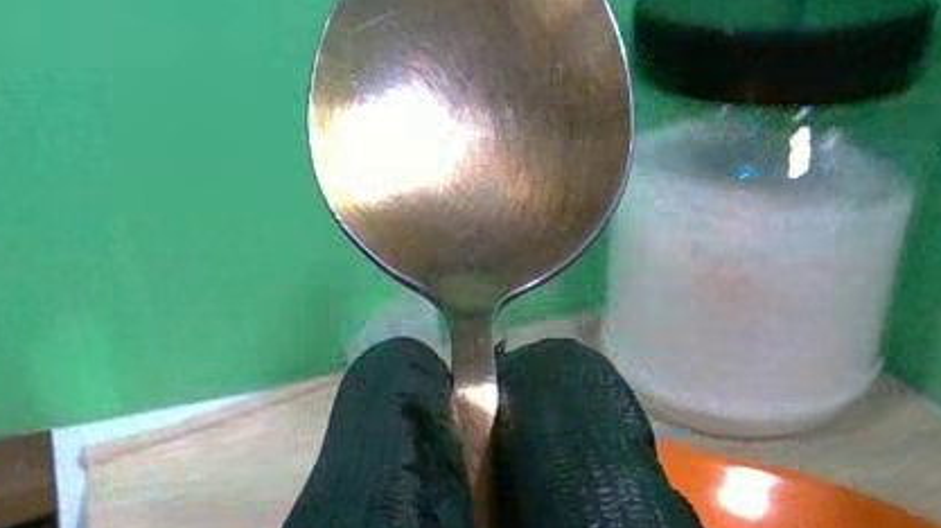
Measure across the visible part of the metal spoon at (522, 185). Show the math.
Physical size: about 3.7 cm
Opposite edges: (368, 256), (633, 136)
Apparent size = sqrt((633 - 368)^2 + (256 - 136)^2) = 291 px
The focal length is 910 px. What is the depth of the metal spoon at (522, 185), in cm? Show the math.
Depth = focal length * physical size / apparent size = 910 * 3.7 / 291 = 11.6 cm
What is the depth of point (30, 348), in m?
0.377
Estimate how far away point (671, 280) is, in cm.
31.3
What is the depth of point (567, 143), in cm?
11.5
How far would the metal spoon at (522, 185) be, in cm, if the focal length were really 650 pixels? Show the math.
Depth = focal length * physical size / apparent size = 650 * 3.7 / 291 = 8.3 cm
